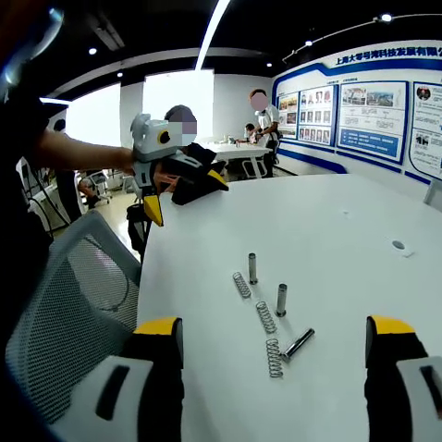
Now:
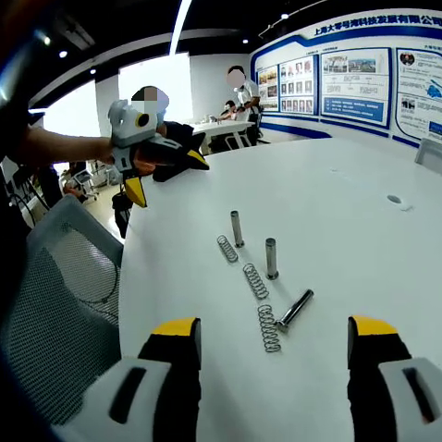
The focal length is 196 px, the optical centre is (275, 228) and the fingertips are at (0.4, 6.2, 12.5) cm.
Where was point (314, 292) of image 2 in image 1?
[315, 331]
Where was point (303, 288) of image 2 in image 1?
[306, 326]
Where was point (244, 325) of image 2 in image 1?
[253, 354]
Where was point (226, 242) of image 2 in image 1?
[241, 279]
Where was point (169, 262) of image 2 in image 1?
[186, 289]
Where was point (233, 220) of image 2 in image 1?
[250, 262]
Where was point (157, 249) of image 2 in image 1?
[174, 274]
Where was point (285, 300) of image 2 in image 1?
[290, 335]
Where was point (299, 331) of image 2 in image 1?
[300, 363]
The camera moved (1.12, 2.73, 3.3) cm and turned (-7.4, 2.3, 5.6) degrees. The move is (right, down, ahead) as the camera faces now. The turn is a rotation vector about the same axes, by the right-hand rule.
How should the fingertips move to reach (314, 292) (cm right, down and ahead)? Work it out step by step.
Same point in image 1: (315, 331)
Lens distortion: too large to triangulate
Depth ≈ 22.5 cm
Right of the camera ≈ 4.7 cm
Down from the camera ≈ 7.8 cm
From the fingertips = (right, down, depth) - fingertips = (4.7, 7.8, 22.5) - (0.4, 6.2, 12.5) = (4.3, 1.6, 10.0) cm
Is that point where the fingertips would close? no
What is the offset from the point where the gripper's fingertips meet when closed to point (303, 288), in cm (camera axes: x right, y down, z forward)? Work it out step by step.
Same point in image 1: (306, 326)
Lens distortion: too large to triangulate
Depth ≈ 23.2 cm
Right of the camera ≈ 3.5 cm
Down from the camera ≈ 7.4 cm
From the fingertips = (right, down, depth) - fingertips = (3.5, 7.4, 23.2) - (0.4, 6.2, 12.5) = (3.1, 1.2, 10.7) cm
Is that point where the fingertips would close? no
